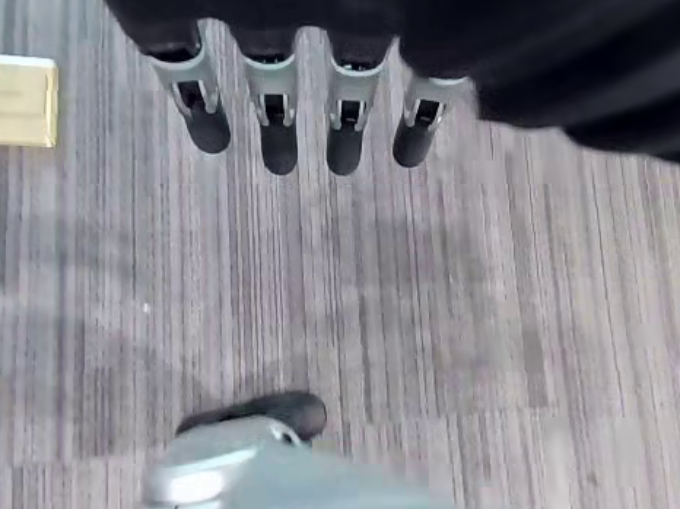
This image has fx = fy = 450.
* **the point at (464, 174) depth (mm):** 693
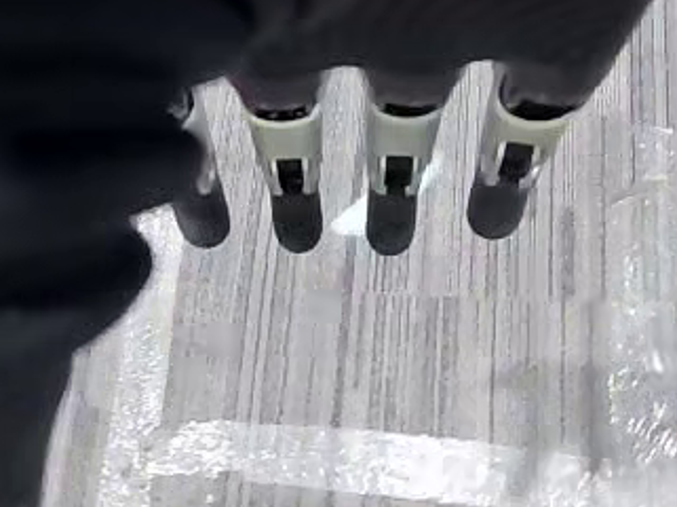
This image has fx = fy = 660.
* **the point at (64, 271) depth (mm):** 63
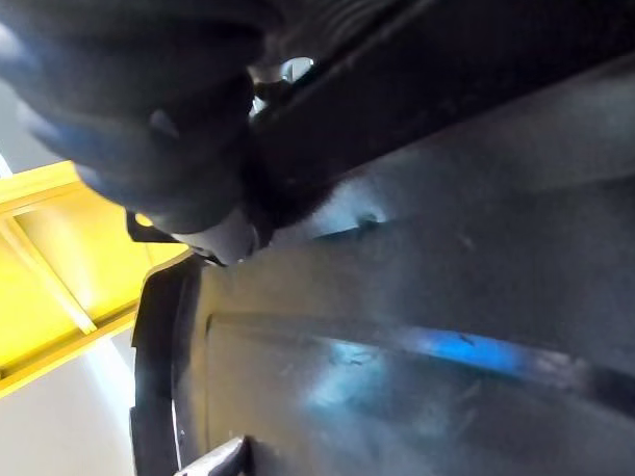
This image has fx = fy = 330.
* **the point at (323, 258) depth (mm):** 104
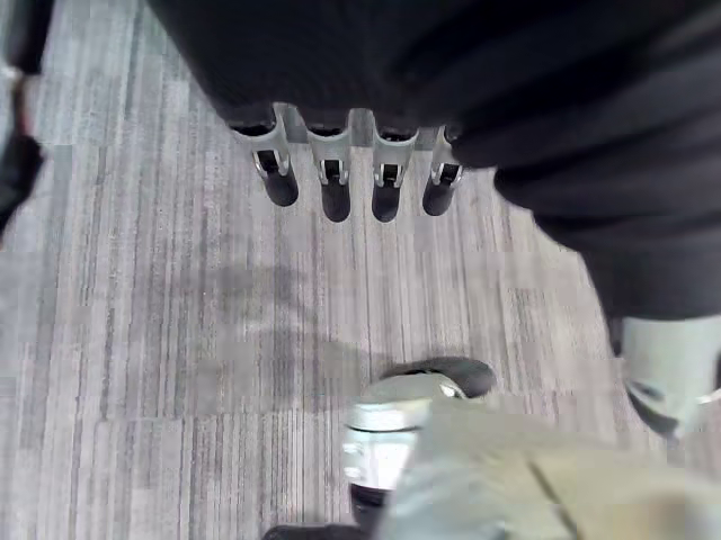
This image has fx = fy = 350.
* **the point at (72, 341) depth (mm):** 540
